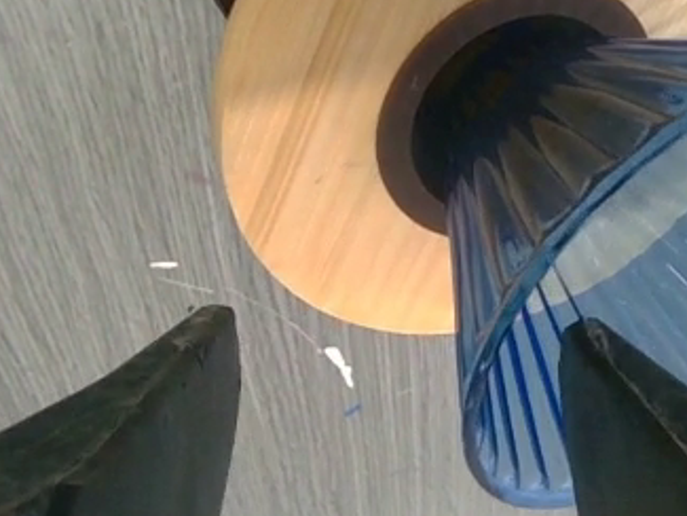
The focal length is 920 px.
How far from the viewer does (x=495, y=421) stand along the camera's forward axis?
0.150 meters

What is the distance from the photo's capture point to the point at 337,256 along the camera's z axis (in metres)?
0.193

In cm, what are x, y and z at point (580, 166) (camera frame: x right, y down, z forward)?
(3.3, -1.3, 12.5)

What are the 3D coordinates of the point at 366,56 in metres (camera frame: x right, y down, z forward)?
(0.005, -0.036, 0.164)

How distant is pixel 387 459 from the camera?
412mm

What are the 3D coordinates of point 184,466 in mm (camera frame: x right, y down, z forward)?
(-19, 25, 115)

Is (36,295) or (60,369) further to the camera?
(60,369)

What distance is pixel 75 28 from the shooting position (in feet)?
0.809

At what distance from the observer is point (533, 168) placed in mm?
136

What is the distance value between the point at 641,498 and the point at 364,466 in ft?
1.062

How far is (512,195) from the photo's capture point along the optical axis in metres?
0.138

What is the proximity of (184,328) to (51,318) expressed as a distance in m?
0.189

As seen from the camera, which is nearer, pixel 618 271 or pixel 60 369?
pixel 618 271

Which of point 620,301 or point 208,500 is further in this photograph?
point 620,301

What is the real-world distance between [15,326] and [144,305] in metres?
0.041

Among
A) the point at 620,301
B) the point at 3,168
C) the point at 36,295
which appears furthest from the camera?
the point at 36,295

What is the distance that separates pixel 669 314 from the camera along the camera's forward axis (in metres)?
0.181

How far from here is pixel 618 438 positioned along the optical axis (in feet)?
0.340

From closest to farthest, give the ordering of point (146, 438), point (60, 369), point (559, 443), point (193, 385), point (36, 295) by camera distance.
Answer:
1. point (146, 438)
2. point (193, 385)
3. point (559, 443)
4. point (36, 295)
5. point (60, 369)

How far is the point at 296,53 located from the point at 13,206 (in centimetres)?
14.8

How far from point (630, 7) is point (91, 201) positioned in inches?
6.90

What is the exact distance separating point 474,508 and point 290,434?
12.9 cm

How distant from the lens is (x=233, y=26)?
6.30 inches
